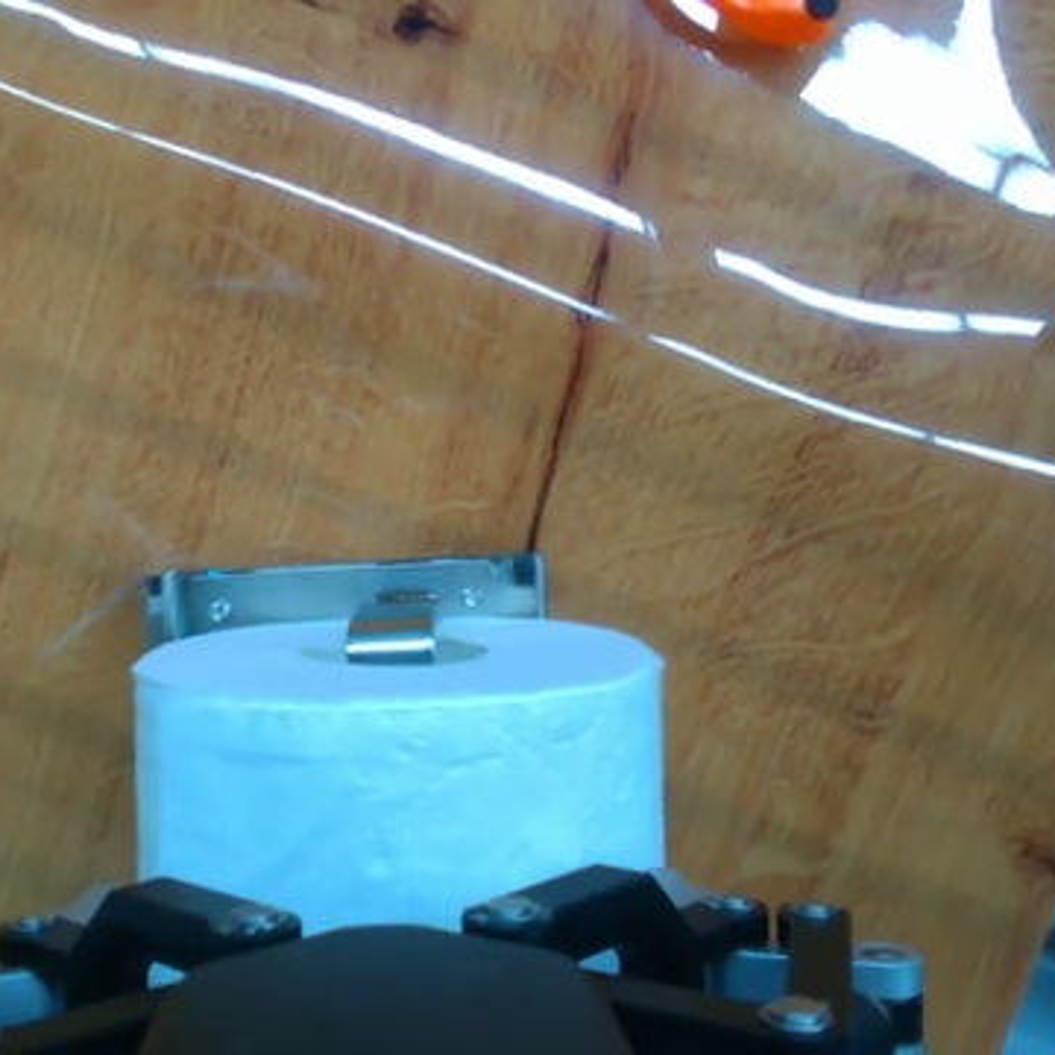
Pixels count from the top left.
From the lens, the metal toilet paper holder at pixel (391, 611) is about 30 cm away.
